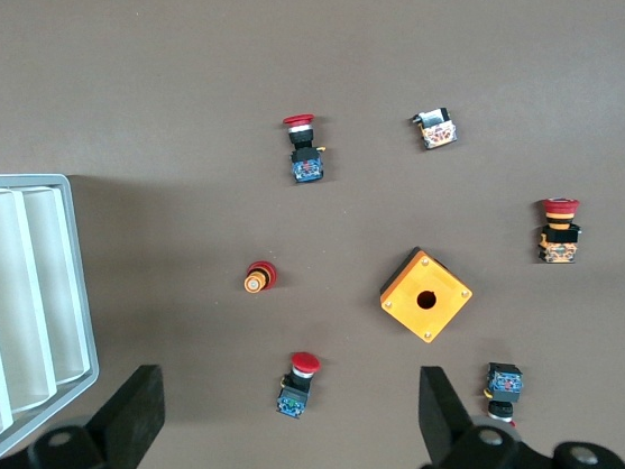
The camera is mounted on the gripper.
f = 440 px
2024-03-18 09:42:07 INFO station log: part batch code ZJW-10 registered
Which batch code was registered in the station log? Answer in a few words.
ZJW-10
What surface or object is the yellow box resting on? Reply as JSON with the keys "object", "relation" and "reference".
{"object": "yellow box", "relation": "on", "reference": "grey-brown flat surface"}
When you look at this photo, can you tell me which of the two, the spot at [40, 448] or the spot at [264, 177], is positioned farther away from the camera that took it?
spot at [264, 177]
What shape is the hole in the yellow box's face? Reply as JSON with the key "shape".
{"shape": "round"}
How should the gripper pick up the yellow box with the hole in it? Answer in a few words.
Grip it by two opposite sides.
